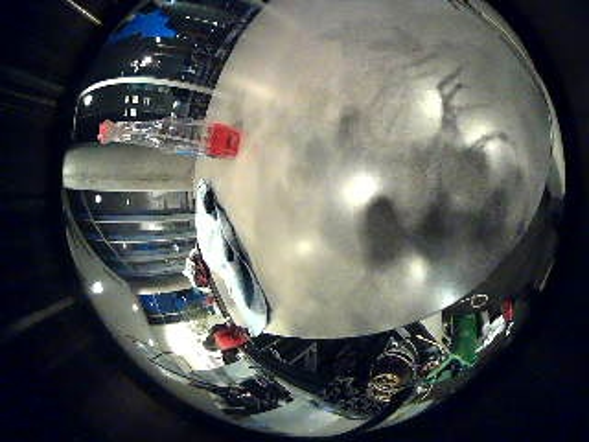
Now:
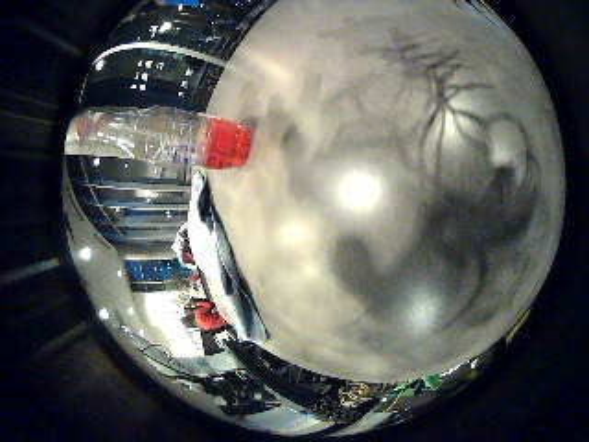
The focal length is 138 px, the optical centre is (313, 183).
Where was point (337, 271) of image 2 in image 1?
[293, 183]
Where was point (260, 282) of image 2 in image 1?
[254, 239]
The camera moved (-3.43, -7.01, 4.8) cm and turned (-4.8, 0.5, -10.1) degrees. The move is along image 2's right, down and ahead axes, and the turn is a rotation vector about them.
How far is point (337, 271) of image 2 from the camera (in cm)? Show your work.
Same point in image 1: (293, 183)
Lens distortion: too large to triangulate
Estimated depth ≈ 7.9 cm
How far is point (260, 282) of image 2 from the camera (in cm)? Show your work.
Same point in image 1: (254, 239)
Lens distortion: too large to triangulate
Estimated depth ≈ 13.7 cm
